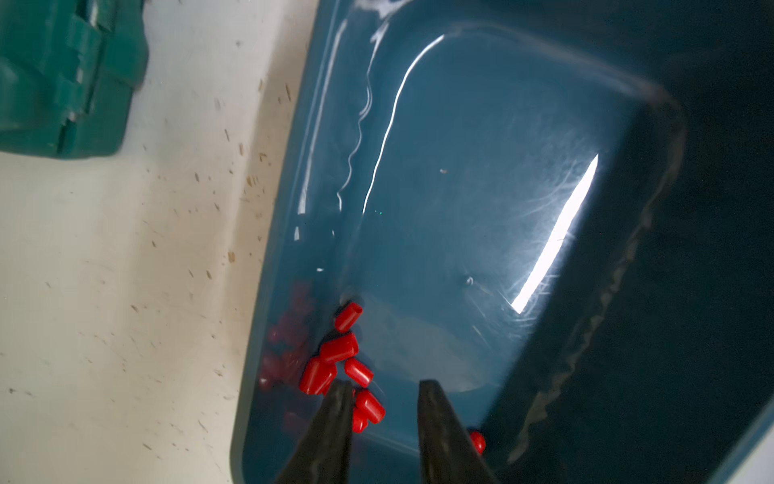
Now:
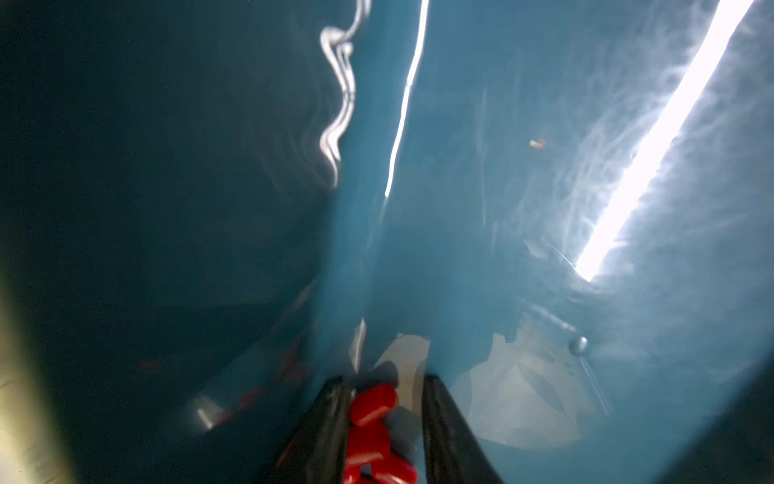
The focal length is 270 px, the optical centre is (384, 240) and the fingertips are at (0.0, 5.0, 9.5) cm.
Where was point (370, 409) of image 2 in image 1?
[345, 317]
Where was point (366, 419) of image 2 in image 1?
[343, 325]
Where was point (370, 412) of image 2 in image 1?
[345, 319]
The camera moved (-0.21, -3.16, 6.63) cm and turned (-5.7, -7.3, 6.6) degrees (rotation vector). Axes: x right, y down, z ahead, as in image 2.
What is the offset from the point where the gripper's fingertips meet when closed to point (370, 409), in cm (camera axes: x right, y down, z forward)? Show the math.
Same point in image 1: (345, 317)
Lens distortion: small
Corrected for the turn = (345, 317) rotated by (5.7, 7.3, -6.6) degrees = (387, 290)
Shift in y = 290 - 409 = -119 px
Pixels from centre = 290 - 240 = 50 px
Depth = (focal length * move down - pixels from centre * move ahead) / shift = (270 * (-3.16) - 50 * 6.63) / (-119) = (-853.2 - 331.5) / (-119) = -1184.7 / (-119) = 10.0 cm
Right of the camera ~ -0.5 cm
Down from the camera ~ 5.8 cm
From the fingertips = (right, down, depth) - fingertips = (-0.5, 5.8, 10.0) - (0.0, 5.0, 9.5) = (-0.5, 0.8, 0.5) cm
Between the fingers? yes
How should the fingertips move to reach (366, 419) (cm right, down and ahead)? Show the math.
Same point in image 1: (343, 325)
Lens distortion: small
Corrected for the turn = (343, 325) rotated by (5.7, 7.3, -6.6) degrees = (386, 298)
Shift in y = 298 - 419 = -121 px
Pixels from centre = 298 - 240 = 58 px
Depth = (focal length * move down - pixels from centre * move ahead) / shift = (270 * (-3.16) - 58 * 6.63) / (-121) = (-853.2 - 384.54) / (-121) = -1237.74 / (-121) = 10.2 cm
Right of the camera ~ -0.7 cm
Down from the camera ~ 6.3 cm
From the fingertips = (right, down, depth) - fingertips = (-0.7, 6.3, 10.2) - (0.0, 5.0, 9.5) = (-0.7, 1.3, 0.7) cm
Between the fingers? maybe
